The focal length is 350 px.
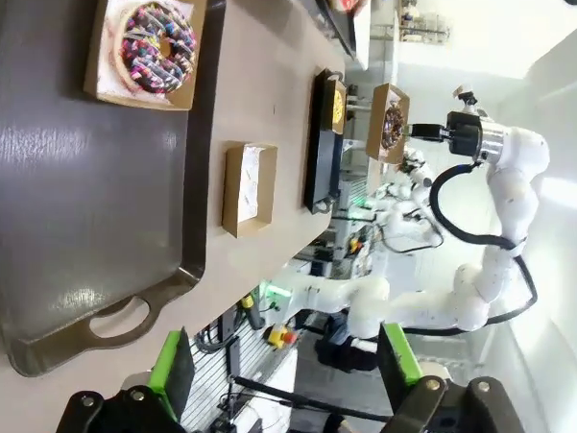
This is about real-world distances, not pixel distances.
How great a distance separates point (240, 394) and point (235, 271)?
625 millimetres

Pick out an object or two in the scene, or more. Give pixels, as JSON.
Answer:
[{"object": "empty paper-lined box", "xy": [249, 188]}]

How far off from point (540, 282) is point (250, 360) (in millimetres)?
2806

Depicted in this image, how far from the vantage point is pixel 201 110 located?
40.0 cm

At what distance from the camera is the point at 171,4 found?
0.983 feet

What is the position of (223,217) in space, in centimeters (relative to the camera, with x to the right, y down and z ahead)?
(-10.0, 0.1, 52.7)

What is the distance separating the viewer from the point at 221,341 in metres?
0.878

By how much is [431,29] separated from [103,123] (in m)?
4.762

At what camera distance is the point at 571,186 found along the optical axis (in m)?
2.191

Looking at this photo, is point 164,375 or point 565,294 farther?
point 565,294

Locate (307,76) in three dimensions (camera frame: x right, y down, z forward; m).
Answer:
(0.046, -0.333, 0.781)

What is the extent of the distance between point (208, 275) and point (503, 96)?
14.848 ft

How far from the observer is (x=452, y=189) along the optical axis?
4.142 m

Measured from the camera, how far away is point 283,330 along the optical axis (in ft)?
4.019

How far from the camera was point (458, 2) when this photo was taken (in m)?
3.639

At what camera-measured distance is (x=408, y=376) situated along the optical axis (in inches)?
3.74

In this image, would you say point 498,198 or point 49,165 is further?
point 498,198

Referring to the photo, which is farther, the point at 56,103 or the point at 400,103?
the point at 400,103
